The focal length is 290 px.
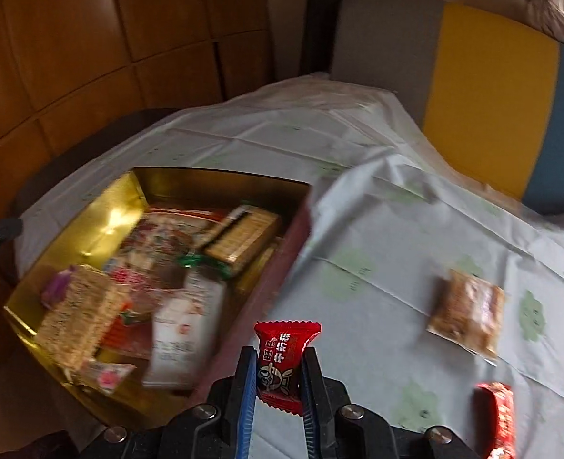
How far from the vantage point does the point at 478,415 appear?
0.536 ft

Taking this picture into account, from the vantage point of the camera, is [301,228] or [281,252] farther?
[301,228]

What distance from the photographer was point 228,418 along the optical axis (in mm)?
67

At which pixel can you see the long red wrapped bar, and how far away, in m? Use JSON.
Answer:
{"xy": [498, 426], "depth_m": 0.141}

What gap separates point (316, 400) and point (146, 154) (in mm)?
591

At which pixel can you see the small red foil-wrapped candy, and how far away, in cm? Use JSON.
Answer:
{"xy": [284, 357], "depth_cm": 10.5}

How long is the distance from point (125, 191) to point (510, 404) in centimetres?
51.7

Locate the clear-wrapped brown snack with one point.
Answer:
(467, 311)

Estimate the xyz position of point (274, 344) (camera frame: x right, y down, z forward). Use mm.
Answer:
(-3, 44, 107)

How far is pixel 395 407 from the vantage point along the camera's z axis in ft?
0.590

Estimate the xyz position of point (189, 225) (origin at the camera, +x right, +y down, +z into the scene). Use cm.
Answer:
(-10.7, -0.7, 33.0)

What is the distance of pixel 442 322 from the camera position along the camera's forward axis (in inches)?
8.55

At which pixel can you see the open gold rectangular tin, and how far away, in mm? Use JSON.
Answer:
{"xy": [112, 211], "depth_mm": 371}

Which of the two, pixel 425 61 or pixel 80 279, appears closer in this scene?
pixel 80 279

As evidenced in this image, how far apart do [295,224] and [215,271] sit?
8.5 cm

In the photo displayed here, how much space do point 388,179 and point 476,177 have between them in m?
0.604

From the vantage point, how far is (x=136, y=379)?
0.198 metres

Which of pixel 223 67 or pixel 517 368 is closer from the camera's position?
pixel 517 368

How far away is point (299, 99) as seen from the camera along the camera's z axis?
0.706 meters

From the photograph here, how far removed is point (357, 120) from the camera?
21.69 inches

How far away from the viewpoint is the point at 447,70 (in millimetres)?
694
